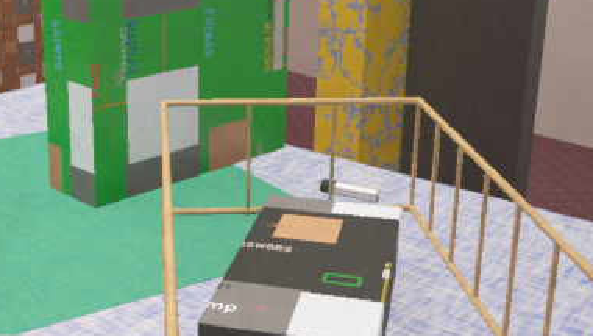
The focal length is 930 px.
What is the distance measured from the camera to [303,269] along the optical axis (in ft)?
1.63

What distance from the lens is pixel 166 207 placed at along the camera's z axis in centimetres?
44.9

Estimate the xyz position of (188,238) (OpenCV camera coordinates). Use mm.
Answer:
(-73, 47, 620)

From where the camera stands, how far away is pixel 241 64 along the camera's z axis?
73.6 cm

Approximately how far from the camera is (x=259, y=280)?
0.48 meters

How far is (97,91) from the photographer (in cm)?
63.4

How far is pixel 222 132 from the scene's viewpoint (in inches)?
29.11

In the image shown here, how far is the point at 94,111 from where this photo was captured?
0.64 m

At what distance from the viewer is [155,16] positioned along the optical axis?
65.6cm

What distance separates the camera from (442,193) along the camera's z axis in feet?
2.36
